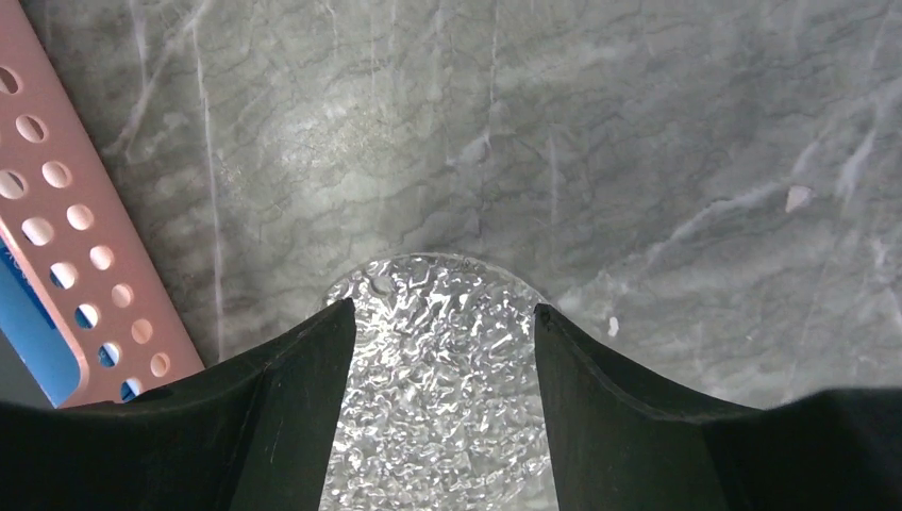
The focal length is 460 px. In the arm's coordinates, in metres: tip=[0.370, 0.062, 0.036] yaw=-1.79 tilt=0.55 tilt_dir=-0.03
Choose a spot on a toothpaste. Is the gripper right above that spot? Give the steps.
Toothpaste: at (37, 341)
Spot straight below the gripper: (452, 281)
Gap right in the image ≈ -0.143 m
Gap up in the image ≈ -0.015 m
Image right, in the arm's axes = (cos(yaw), sin(yaw)) = (cos(-1.79), sin(-1.79)) = (-0.217, -0.976)
Image up, in the arm's axes = (-sin(yaw), cos(yaw)) = (0.976, -0.217)
Move = gap right * image right + gap up * image up = -0.143 * (-0.217, -0.976) + (-0.015) * (0.976, -0.217) = (0.016, 0.143) m
Target = tip + move = (0.370, 0.062) + (0.016, 0.143) = (0.386, 0.205) m
Distance to move = sqrt(0.016^2 + 0.143^2) = 0.144 m
Lined up (within 0.02 m)? 0.144 >= 0.02, so no
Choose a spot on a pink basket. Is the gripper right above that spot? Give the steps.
Pink basket: at (74, 244)
Spot straight below the gripper: (452, 281)
Gap right in the image ≈ -0.118 m
Gap up in the image ≈ 0.022 m
Image right, in the arm's axes = (cos(yaw), sin(yaw)) = (cos(-1.79), sin(-1.79)) = (-0.217, -0.976)
Image up, in the arm's axes = (-sin(yaw), cos(yaw)) = (0.976, -0.217)
Move = gap right * image right + gap up * image up = -0.118 * (-0.217, -0.976) + 0.022 * (0.976, -0.217) = (0.047, 0.110) m
Target = tip + move = (0.370, 0.062) + (0.047, 0.110) = (0.417, 0.172) m
Distance to move = sqrt(0.047^2 + 0.110^2) = 0.120 m
Lined up (within 0.02 m)? 0.120 >= 0.02, so no
